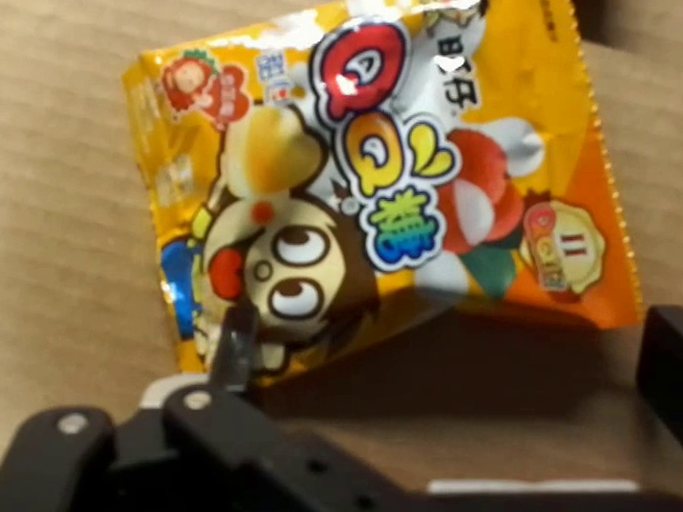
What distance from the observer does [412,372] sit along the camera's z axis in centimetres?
17.2

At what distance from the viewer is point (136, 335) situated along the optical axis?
0.573 ft

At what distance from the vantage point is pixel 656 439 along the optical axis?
168 millimetres

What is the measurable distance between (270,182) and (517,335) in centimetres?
7.1

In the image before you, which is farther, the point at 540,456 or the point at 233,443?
the point at 540,456

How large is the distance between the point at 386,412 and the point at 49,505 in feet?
0.311

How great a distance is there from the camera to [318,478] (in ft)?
0.292

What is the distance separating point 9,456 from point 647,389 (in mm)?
131

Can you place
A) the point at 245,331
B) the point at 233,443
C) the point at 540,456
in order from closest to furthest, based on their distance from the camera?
the point at 233,443
the point at 245,331
the point at 540,456

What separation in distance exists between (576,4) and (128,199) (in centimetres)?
12.8

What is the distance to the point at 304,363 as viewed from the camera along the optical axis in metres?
0.158

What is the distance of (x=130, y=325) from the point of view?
17.5 centimetres

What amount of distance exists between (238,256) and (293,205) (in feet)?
0.055

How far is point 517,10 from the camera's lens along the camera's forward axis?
15.3cm

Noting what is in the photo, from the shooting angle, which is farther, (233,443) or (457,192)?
(457,192)

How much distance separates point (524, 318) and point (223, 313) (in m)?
0.066

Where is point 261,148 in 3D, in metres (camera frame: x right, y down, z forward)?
(-0.018, -0.024, 0.154)

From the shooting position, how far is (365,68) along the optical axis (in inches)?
6.01

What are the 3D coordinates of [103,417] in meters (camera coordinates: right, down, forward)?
(-0.037, 0.025, 0.109)

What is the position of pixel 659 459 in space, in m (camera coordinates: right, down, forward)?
(0.075, 0.048, 0.167)

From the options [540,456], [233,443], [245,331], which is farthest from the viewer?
[540,456]

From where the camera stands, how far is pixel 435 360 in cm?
17.2

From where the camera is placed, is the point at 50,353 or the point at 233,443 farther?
the point at 50,353
